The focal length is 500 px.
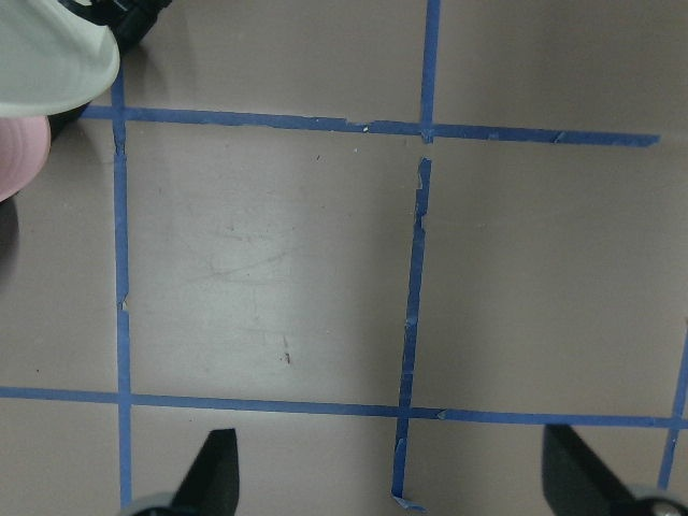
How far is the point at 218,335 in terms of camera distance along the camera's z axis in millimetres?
418

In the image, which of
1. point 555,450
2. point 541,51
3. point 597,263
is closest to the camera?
point 555,450

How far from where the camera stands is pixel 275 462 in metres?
0.44

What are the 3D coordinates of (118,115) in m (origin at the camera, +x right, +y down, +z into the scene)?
(-0.178, -0.110, 0.384)

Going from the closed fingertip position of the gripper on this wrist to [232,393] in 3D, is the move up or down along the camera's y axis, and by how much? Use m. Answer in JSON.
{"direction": "down", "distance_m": 0.059}

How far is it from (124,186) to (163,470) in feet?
0.82

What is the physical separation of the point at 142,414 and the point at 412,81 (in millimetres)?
357

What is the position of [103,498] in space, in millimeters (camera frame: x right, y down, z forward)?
(-220, 217, 445)

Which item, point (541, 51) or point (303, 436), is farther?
point (303, 436)

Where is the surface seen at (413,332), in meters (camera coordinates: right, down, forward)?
(0.054, 0.064, 0.418)

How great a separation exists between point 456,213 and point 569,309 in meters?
0.13

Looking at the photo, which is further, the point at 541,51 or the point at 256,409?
the point at 256,409

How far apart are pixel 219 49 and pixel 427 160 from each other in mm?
179

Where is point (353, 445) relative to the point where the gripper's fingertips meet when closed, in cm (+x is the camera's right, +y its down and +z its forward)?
(-0.8, 10.7, 27.6)

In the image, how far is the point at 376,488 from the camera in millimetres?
444

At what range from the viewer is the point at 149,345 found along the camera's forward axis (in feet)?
1.37

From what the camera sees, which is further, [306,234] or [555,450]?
[306,234]

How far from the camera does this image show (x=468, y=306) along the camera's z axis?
0.41 metres

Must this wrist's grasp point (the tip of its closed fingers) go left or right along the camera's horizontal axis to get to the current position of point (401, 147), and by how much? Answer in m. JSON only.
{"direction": "right", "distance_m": 0.030}

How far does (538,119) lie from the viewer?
38.7 centimetres

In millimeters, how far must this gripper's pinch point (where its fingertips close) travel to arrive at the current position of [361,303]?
254

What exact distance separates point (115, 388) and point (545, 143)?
40.9 cm

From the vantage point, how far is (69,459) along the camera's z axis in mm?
437

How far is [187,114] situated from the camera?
1.260 ft

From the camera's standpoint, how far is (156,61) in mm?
377

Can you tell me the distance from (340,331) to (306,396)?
65 millimetres

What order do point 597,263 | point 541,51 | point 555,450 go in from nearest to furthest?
point 555,450, point 541,51, point 597,263
